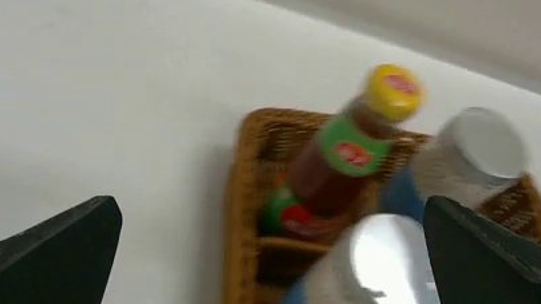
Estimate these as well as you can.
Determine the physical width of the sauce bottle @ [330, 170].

~4.2 cm

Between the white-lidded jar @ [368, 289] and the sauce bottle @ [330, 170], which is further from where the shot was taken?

the sauce bottle

